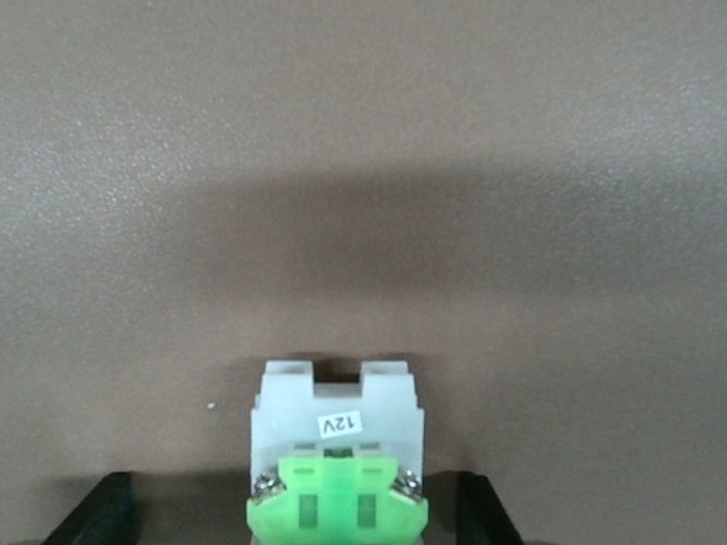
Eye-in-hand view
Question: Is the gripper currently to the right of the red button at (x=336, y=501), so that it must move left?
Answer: nope

